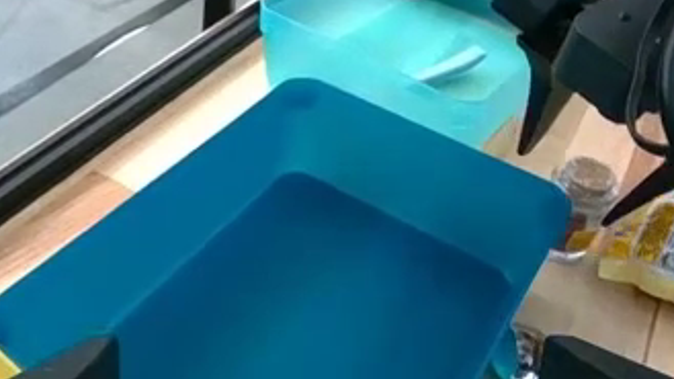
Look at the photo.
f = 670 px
Who's closer to the camera, the spot at pixel (11, 130) or the jar at (586, 187)?
The jar at (586, 187)

Who's closer to the camera, the spot at pixel (341, 17) or the spot at pixel (152, 269)?
The spot at pixel (152, 269)

Who's closer to the camera, the spot at pixel (371, 146) or the blue bin at (291, 324)?
The blue bin at (291, 324)

